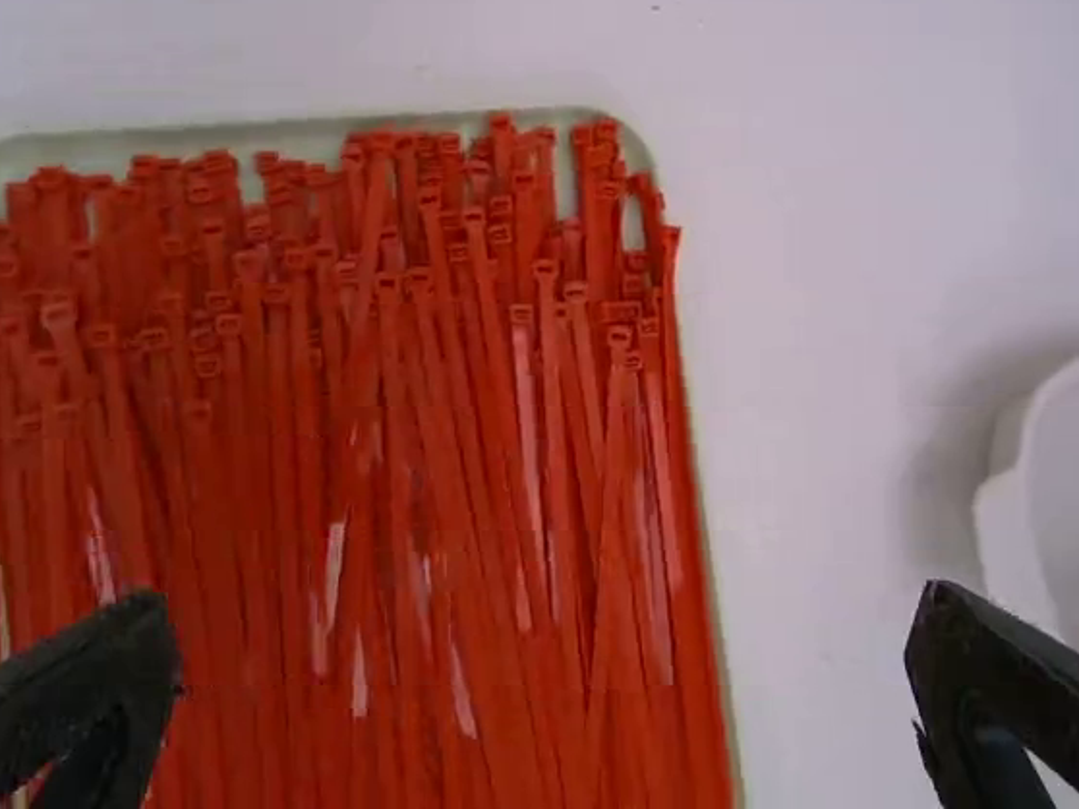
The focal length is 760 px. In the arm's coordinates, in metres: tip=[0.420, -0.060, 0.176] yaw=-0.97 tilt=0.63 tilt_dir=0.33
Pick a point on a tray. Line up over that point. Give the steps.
Tray: at (157, 136)
Going straight down, the gripper lands at: (445, 522)
Error right in the picture ≈ -0.108 m
Error up in the picture ≈ 0.141 m
Picture right, in the arm's axes = (cos(yaw), sin(yaw)) = (cos(-0.97), sin(-0.97)) = (0.565, -0.825)
Picture up, in the arm's axes = (-sin(yaw), cos(yaw)) = (0.825, 0.565)
Move = error right × picture right + error up × picture up = -0.108 × (0.565, -0.825) + 0.141 × (0.825, 0.565) = (0.055, 0.169) m
Target = tip + move = (0.420, -0.060) + (0.055, 0.169) = (0.475, 0.109) m
Distance to move = √(0.055² + 0.169²) = 0.178 m
Lined up already (within 0.02 m)? 0.178 ≥ 0.02, so no
